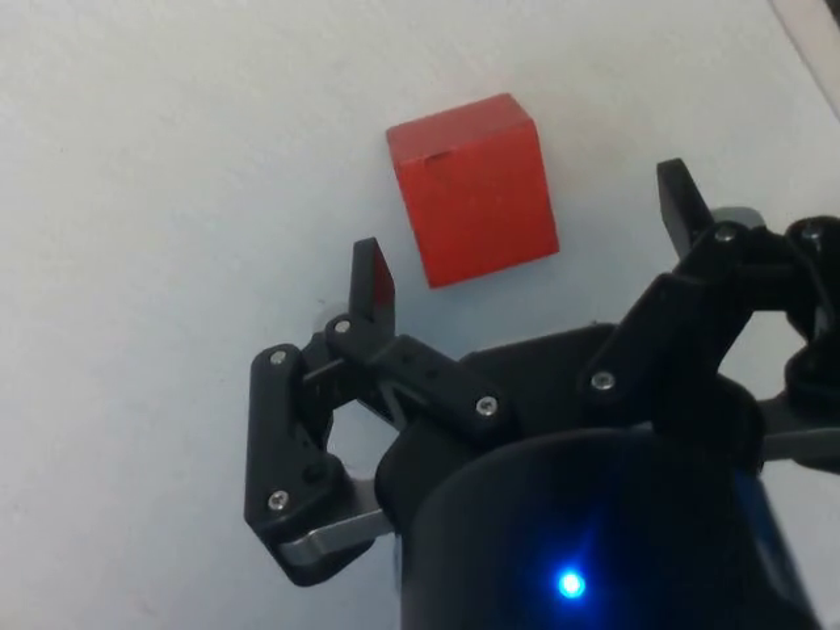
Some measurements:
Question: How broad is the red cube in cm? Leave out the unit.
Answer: 4.9

